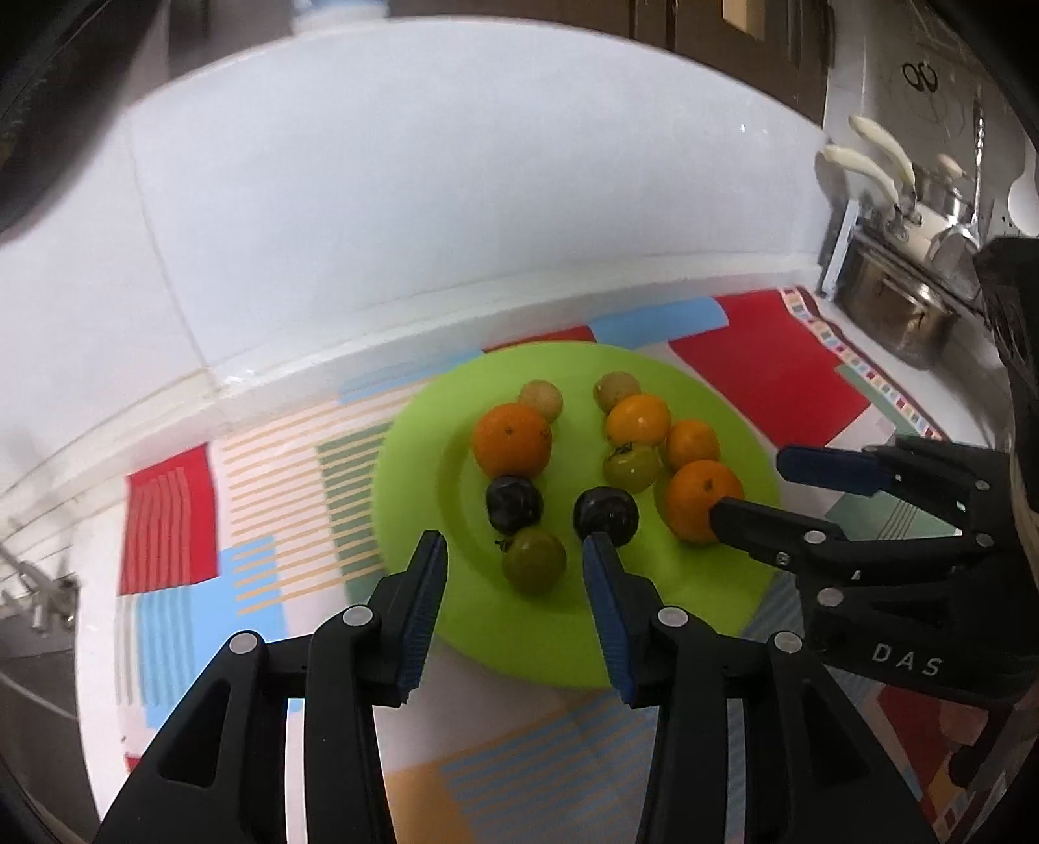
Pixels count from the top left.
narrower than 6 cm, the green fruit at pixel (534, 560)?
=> yes
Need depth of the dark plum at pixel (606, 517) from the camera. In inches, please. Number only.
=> 6.8
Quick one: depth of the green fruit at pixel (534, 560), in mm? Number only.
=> 159
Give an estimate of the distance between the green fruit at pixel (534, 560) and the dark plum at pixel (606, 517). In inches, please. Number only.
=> 1.5
